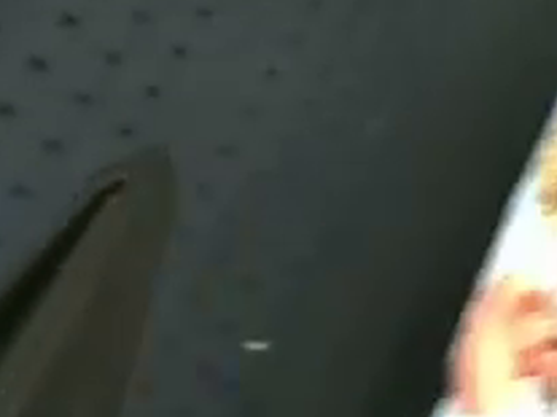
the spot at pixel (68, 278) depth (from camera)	11 cm.
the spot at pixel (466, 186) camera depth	47 cm.
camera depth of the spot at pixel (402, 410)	42 cm.
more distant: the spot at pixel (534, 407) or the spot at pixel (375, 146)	The spot at pixel (375, 146).
